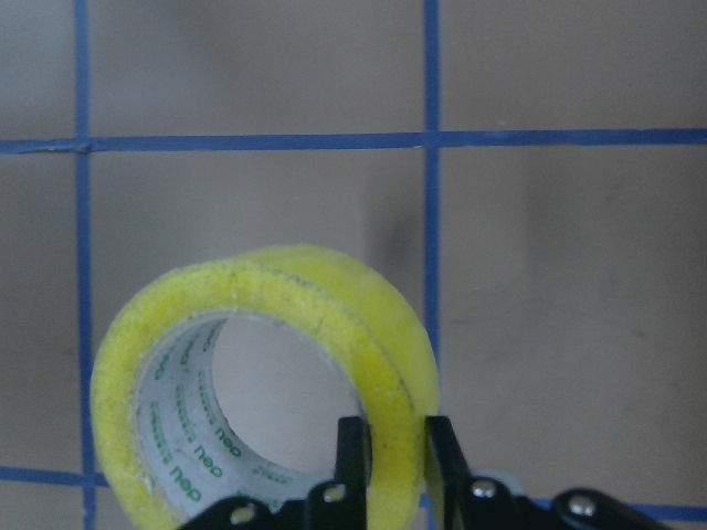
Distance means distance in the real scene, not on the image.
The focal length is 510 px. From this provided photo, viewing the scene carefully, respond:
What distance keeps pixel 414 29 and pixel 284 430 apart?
10.48 inches

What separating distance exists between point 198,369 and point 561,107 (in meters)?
0.25

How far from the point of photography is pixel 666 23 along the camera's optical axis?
0.967ft

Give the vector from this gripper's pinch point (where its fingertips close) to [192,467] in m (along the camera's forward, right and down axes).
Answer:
(0.022, -0.070, 0.014)

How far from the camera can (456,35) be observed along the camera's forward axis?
1.020ft

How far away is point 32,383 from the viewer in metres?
0.36

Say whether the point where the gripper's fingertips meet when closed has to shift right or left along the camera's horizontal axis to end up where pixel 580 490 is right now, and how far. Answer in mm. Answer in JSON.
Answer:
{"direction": "right", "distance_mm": 36}

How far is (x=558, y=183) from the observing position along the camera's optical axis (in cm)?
30.6

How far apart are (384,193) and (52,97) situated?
237 mm

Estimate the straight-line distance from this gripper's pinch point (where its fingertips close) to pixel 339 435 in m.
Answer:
0.02

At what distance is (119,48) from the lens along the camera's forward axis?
1.116 ft

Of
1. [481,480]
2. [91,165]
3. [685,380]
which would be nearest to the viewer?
[481,480]

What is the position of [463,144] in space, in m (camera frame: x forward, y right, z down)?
(0.312, 0.066, -0.075)

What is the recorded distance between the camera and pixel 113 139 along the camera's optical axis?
1.125 ft

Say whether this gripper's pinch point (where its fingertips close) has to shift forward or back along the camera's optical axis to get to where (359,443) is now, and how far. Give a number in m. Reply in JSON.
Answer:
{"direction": "back", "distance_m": 0.019}

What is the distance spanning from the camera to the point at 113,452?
0.17 m

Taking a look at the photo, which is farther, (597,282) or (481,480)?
(597,282)

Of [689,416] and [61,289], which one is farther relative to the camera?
[61,289]

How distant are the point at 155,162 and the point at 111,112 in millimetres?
47

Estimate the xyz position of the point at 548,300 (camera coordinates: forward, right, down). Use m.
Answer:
(0.309, 0.117, 0.021)

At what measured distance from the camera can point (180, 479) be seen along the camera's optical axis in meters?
0.17

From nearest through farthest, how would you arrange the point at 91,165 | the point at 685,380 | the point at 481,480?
the point at 481,480
the point at 685,380
the point at 91,165

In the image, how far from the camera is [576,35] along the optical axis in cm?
30.2

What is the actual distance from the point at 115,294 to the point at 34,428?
0.12 m

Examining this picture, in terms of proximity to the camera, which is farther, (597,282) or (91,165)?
(91,165)

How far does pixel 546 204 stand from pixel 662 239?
0.226ft

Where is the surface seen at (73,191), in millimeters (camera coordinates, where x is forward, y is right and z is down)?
(348, -192, -51)
